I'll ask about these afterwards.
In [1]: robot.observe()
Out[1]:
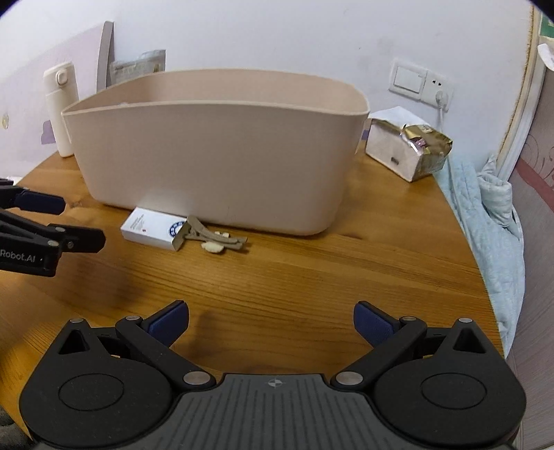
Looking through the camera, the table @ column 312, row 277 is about 8.0 in away.
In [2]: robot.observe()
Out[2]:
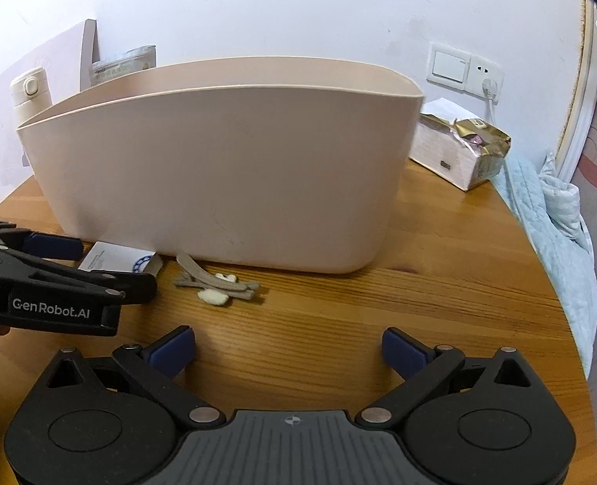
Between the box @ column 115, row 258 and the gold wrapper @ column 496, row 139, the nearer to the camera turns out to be the box.
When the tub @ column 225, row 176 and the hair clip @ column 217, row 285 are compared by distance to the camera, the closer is the tub.
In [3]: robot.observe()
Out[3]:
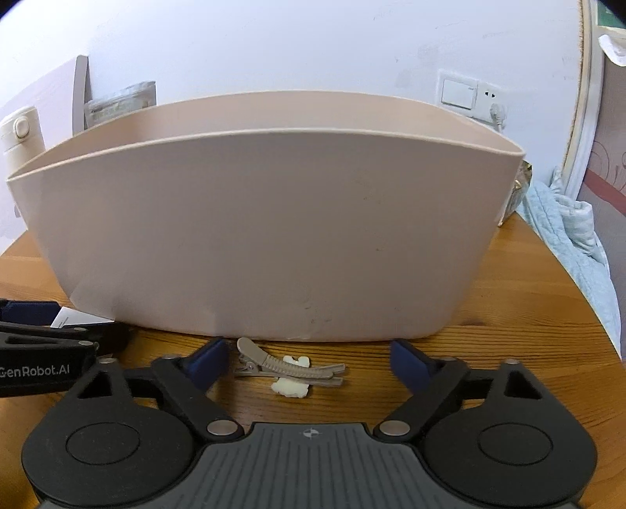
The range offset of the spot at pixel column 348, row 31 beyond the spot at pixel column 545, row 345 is 9.6 in.
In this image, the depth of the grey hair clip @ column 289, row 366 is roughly 5.6 in.
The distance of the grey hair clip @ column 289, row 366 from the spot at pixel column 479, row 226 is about 4.3 in.
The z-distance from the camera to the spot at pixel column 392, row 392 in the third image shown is 5.6 in.
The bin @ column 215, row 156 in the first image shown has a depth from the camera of 6.8 in.
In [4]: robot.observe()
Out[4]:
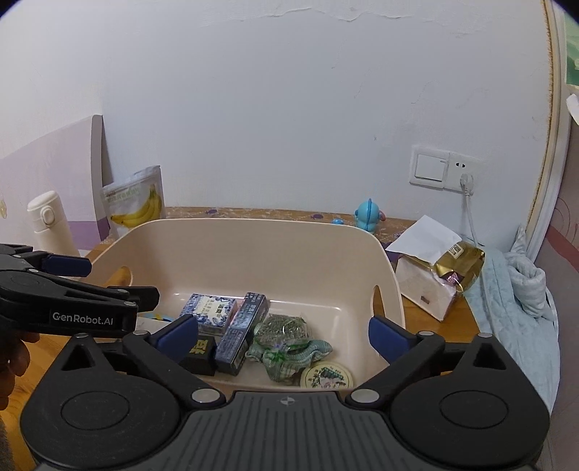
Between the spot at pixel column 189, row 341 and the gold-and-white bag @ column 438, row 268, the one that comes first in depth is the spot at pixel column 189, row 341.
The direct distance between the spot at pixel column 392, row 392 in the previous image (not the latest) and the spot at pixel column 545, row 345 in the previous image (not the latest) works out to 5.1 in.
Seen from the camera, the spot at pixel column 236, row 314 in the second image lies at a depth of 6.5 in.
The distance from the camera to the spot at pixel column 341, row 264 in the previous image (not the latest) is 4.5 in.
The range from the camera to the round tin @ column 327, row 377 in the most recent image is 9.4 in.
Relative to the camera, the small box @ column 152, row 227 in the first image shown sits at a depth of 8.3 in.
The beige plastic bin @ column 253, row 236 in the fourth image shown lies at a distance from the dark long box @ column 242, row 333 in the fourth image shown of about 4.5 in.
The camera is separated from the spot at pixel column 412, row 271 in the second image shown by 7.8 in.
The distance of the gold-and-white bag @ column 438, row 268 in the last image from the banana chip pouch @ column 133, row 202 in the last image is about 19.9 in.
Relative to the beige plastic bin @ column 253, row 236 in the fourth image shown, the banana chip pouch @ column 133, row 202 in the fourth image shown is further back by 4.3 in.
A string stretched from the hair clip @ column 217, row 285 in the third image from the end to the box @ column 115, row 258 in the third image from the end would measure 3.3 in.
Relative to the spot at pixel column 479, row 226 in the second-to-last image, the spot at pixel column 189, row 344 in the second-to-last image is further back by 2.3 in.
